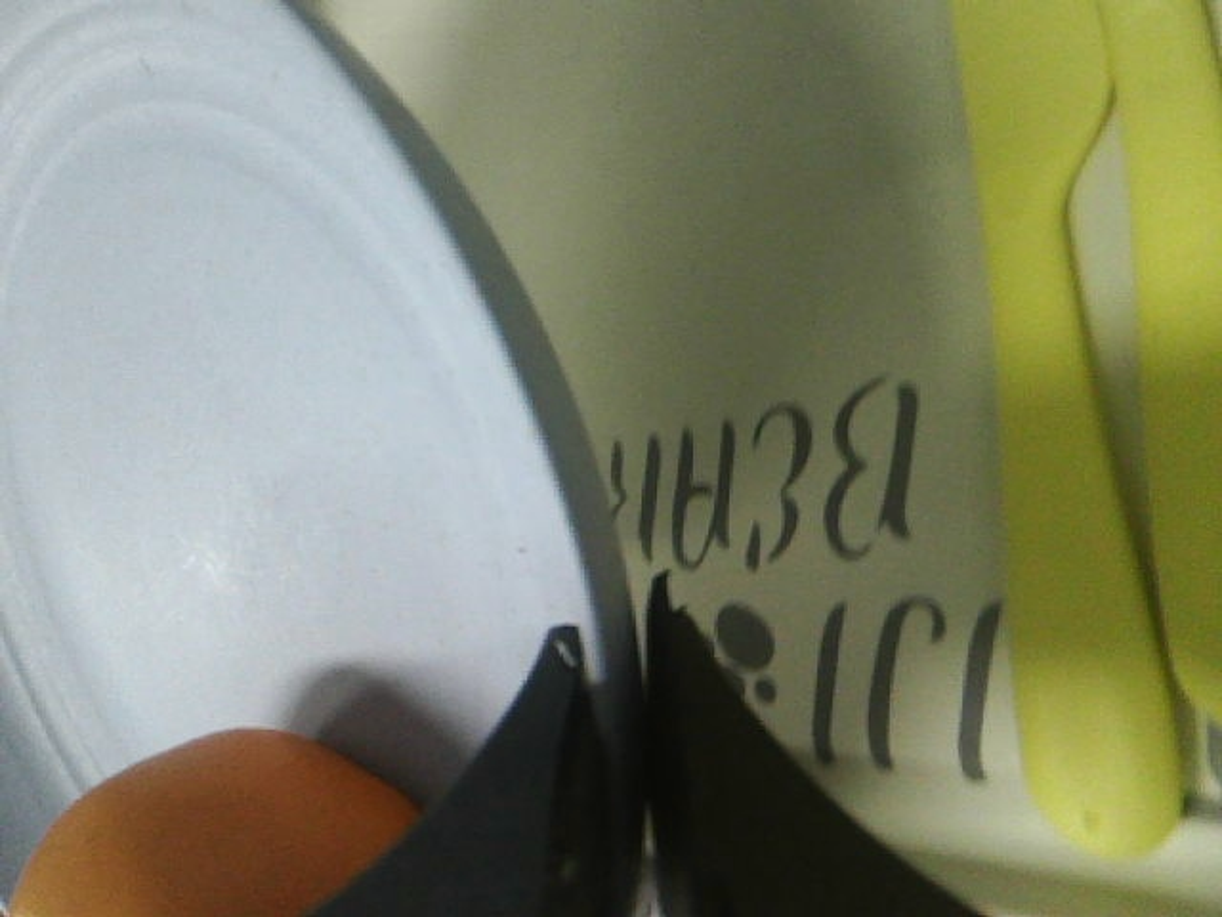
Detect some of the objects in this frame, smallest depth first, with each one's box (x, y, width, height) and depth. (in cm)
- orange fruit: [10, 730, 408, 187]; 13.5 cm
- yellow plastic utensil: [1098, 0, 124, 722]; 13.6 cm
- yellow plastic utensil: [951, 0, 231, 856]; 14.5 cm

